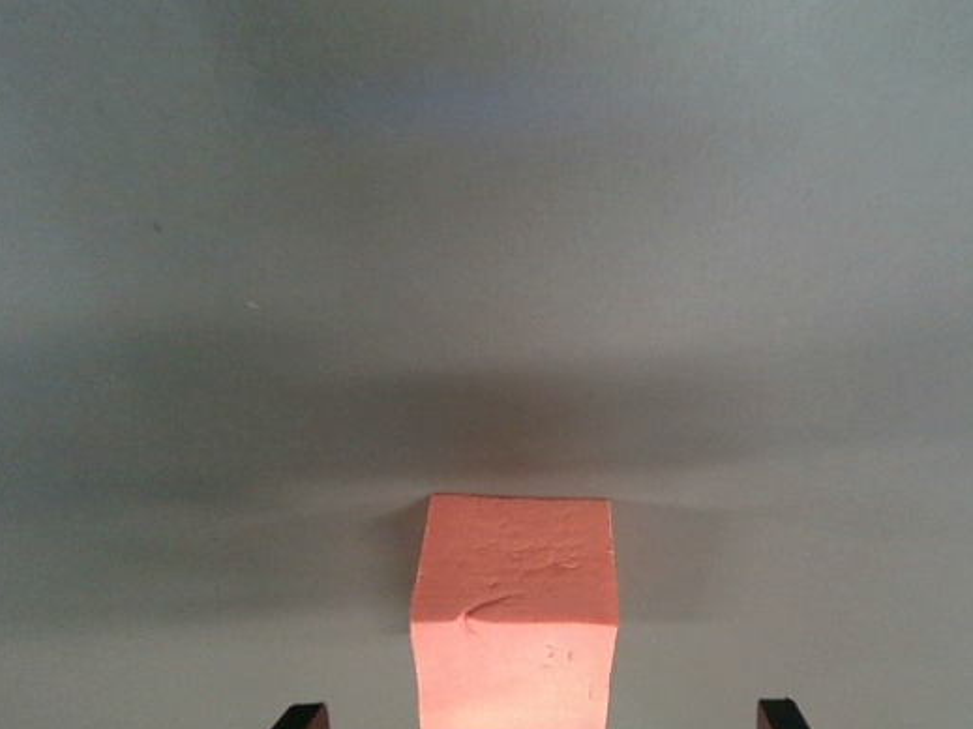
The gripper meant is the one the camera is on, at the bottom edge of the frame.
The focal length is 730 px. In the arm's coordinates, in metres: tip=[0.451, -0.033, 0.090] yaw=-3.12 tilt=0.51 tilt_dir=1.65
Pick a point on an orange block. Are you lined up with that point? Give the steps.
Orange block: at (516, 589)
Spot straight below the gripper: (547, 447)
Offset right in the picture ≈ -0.010 m
Offset up in the picture ≈ -0.022 m
Picture right, in the arm's axes = (cos(yaw), sin(yaw)) = (cos(-3.12), sin(-3.12)) = (-1.000, -0.022)
Picture up, in the arm's axes = (-sin(yaw), cos(yaw)) = (0.022, -1.000)
Move = offset right × picture right + offset up × picture up = -0.010 × (-1.000, -0.022) + (-0.022) × (0.022, -1.000) = (0.010, 0.022) m
New position = tip + move = (0.451, -0.033) + (0.010, 0.022) = (0.461, -0.011) m
Distance to move = √(0.010² + 0.022²) = 0.024 m
Lined up (within 0.02 m)? 0.024 ≥ 0.02, so no
